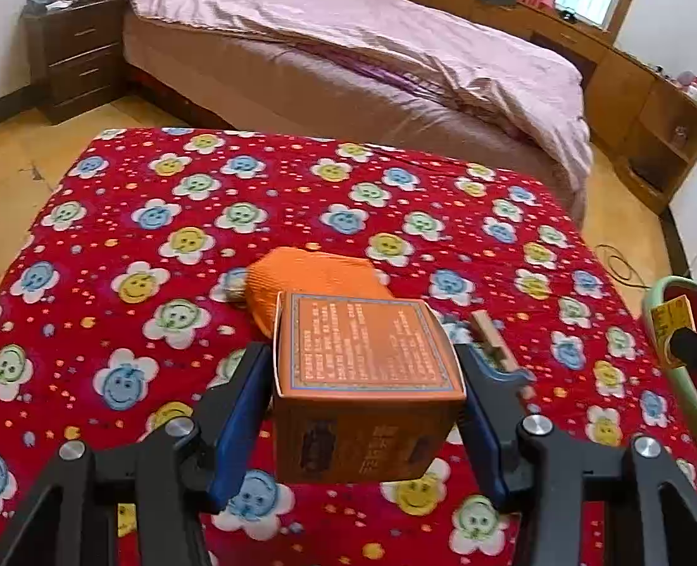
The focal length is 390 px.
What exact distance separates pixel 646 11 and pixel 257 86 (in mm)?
3283

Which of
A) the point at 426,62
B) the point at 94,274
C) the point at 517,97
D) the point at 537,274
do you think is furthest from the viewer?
the point at 426,62

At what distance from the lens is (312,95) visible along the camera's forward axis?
38.54 inches

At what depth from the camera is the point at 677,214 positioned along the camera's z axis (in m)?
1.686

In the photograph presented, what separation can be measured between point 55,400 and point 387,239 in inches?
10.87

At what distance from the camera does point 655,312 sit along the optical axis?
0.187m

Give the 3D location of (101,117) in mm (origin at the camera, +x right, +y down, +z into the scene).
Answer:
(-1086, -691, 1332)

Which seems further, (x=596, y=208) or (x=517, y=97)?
(x=596, y=208)

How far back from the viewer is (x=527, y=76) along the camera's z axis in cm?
112.5

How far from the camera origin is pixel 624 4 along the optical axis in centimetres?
198.8

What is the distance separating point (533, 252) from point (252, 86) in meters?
1.035

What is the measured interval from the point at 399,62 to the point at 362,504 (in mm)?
1007

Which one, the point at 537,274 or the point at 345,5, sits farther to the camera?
the point at 345,5

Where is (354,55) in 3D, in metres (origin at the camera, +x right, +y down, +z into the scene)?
(0.013, -0.620, 0.939)

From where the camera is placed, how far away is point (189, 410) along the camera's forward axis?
197 mm

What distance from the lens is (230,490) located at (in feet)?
0.240

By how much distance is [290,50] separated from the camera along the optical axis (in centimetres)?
98.5

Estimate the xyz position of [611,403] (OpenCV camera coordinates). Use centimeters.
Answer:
(20.6, 10.1, 24.8)

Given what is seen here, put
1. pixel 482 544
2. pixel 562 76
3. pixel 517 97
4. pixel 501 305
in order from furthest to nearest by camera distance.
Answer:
pixel 562 76 > pixel 517 97 > pixel 501 305 > pixel 482 544

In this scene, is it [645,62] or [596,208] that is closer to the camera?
[596,208]

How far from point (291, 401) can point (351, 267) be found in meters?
0.190

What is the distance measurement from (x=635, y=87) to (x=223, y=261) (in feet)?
10.152

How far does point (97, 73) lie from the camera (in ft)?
4.163
